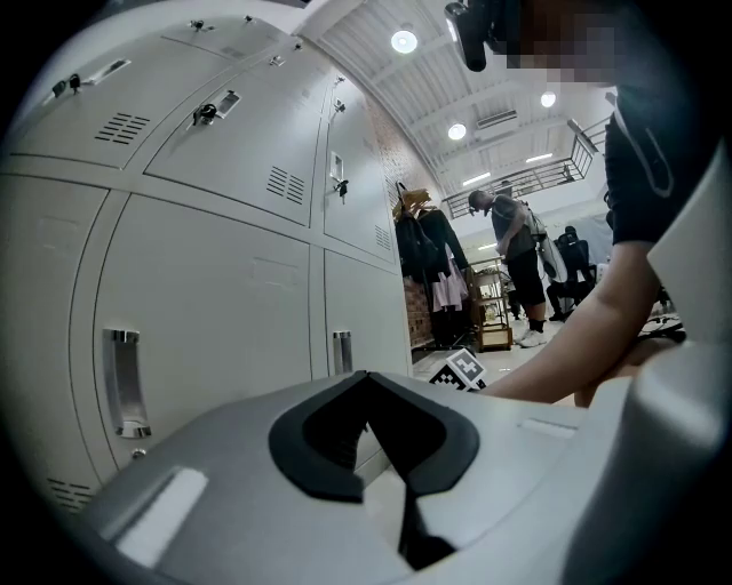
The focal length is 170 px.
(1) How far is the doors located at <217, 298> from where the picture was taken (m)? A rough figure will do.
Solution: 0.16 meters
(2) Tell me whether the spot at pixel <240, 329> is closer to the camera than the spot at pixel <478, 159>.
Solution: yep
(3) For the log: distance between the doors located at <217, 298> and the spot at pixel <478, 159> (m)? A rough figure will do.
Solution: 5.54 meters
